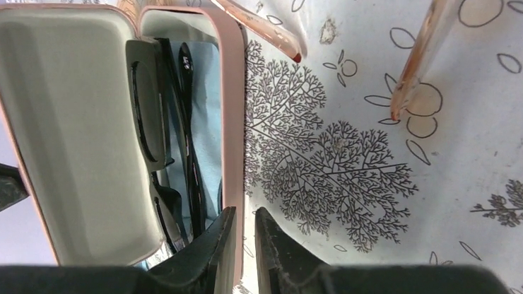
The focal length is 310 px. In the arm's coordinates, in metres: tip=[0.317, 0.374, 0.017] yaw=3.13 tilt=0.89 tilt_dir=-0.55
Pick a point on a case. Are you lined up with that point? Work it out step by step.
Case: at (51, 46)
Spot straight below the gripper: (261, 202)
Offset right in the picture ~ -0.079 m
Offset up in the picture ~ 0.074 m
Picture right, in the arm's axes = (cos(yaw), sin(yaw)) = (cos(3.13), sin(3.13)) = (-1.000, 0.012)
Picture up, in the arm's axes = (-sin(yaw), cos(yaw)) = (-0.012, -1.000)
Move = offset right * picture right + offset up * picture up = -0.079 * (-1.000, 0.012) + 0.074 * (-0.012, -1.000) = (0.078, -0.075) m
Target = tip + move = (0.317, 0.374) + (0.078, -0.075) = (0.395, 0.299) m
Distance to move = sqrt(0.078**2 + (-0.075)**2) = 0.108 m
Lined up (within 0.02 m)? 0.108 >= 0.02, so no
